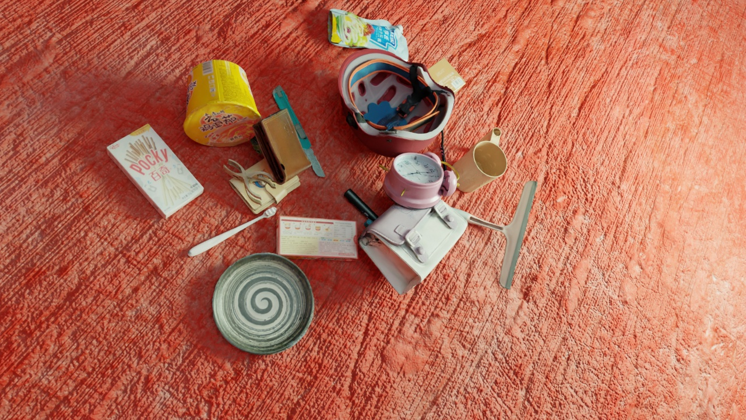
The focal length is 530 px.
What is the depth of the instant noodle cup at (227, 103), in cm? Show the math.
Edge pixels: (222, 59), (222, 146)
Physical size ≈ 16.0 cm
Apparent size = 146 - 59 = 87 px
Distance from the camera = focal length · physical size / apparent size = 530 · 16.0 / 87 = 97.5 cm
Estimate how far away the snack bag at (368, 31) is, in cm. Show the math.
Edge pixels: (327, 26), (407, 43)
Physical size ≈ 18.5 cm
Apparent size = √((407 - 327)² + (43 - 26)²) = 82 px
Distance from the camera = focal length · physical size / apparent size = 530 · 18.5 / 82 = 119.6 cm
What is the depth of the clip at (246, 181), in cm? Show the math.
Edge pixels: (223, 166), (261, 199)
Physical size ≈ 9.3 cm
Apparent size = √((261 - 223)² + (199 - 166)²) = 50 px
Distance from the camera = focal length · physical size / apparent size = 530 · 9.3 / 50 = 98.6 cm
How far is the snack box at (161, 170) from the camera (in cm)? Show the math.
Edge pixels: (124, 136), (185, 205)
Physical size ≈ 16.3 cm
Apparent size = √((185 - 124)² + (205 - 136)²) = 92 px
Distance from the camera = focal length · physical size / apparent size = 530 · 16.3 / 92 = 93.9 cm
